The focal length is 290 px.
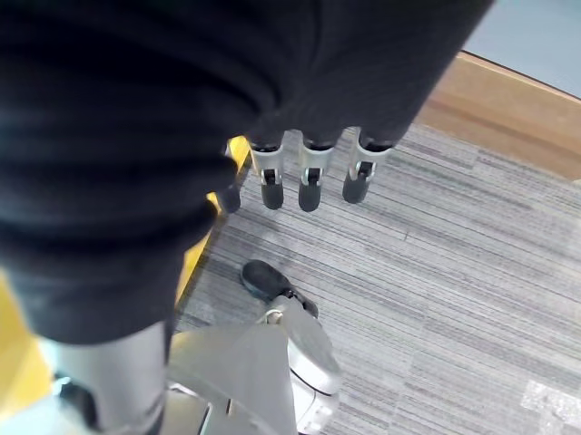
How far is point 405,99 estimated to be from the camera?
0.093 meters

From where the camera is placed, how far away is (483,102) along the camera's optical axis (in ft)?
1.482

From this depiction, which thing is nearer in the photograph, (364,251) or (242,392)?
(242,392)

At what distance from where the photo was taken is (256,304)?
0.540 metres

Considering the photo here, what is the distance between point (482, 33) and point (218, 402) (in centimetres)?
49.2

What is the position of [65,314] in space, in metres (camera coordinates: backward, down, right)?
(-0.063, 0.018, -0.046)

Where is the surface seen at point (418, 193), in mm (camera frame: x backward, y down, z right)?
(-556, -75, 272)

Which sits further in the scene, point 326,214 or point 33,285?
point 326,214

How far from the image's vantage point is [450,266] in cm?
53.8

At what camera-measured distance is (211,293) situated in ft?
1.798

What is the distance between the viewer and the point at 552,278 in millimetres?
530

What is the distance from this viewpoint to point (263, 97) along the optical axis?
71 millimetres

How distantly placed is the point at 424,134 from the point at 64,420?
64.5 cm

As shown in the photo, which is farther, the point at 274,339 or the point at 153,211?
the point at 274,339

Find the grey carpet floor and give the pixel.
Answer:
(435,272)

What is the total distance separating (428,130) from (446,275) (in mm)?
282

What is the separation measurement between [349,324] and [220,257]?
27.4 cm

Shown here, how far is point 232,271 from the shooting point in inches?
21.66
